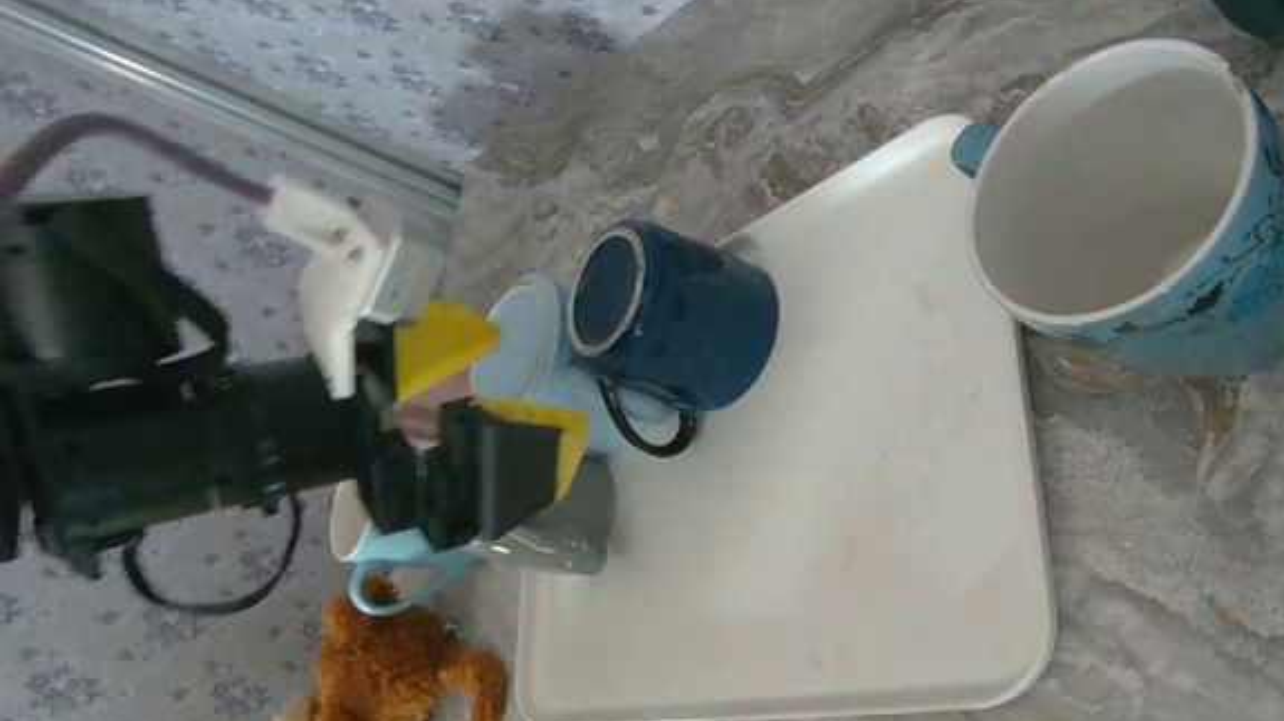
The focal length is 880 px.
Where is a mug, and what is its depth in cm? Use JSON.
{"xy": [1144, 228], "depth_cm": 30.4}
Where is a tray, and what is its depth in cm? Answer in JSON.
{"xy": [836, 556], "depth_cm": 41.2}
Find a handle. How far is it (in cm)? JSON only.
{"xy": [686, 429], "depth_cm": 50.1}
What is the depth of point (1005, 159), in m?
0.267
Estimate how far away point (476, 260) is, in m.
0.827
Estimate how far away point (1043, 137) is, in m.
0.265
